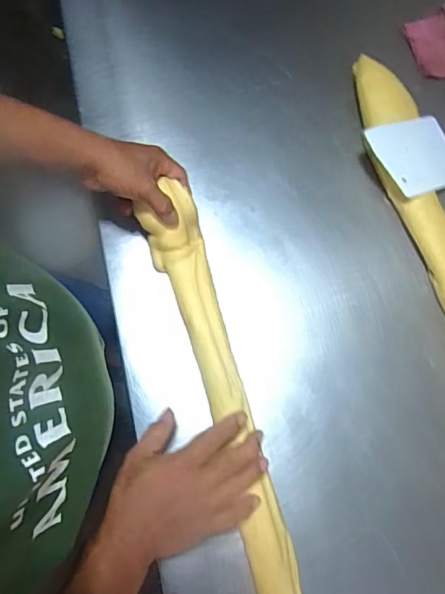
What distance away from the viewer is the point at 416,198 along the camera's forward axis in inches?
22.83

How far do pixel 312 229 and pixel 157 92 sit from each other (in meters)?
0.30

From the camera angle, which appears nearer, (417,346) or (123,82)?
(417,346)

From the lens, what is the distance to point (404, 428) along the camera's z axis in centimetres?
56.6

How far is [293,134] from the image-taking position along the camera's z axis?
0.64 meters

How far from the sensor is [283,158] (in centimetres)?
62.7

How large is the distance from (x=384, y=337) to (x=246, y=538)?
28.4 centimetres

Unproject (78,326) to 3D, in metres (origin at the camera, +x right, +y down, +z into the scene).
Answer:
(-0.119, 0.022, 0.371)

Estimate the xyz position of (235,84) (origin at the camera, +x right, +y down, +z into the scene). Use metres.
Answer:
(0.019, -0.317, 0.644)

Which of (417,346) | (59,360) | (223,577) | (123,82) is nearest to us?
(59,360)

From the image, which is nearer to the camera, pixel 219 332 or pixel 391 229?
pixel 219 332

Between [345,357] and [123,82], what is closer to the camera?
[345,357]

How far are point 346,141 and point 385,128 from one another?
0.217ft

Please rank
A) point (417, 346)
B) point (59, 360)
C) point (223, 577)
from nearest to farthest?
1. point (59, 360)
2. point (223, 577)
3. point (417, 346)

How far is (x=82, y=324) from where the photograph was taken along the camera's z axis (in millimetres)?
379

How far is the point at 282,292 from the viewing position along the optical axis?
0.59 m

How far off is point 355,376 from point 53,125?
44.8 centimetres

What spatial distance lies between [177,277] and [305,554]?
346mm

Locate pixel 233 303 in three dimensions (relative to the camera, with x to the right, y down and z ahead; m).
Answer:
(0.014, 0.004, 0.589)

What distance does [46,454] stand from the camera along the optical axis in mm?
296

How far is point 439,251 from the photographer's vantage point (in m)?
0.58

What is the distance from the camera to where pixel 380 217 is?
2.027 feet

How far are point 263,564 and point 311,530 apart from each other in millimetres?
69
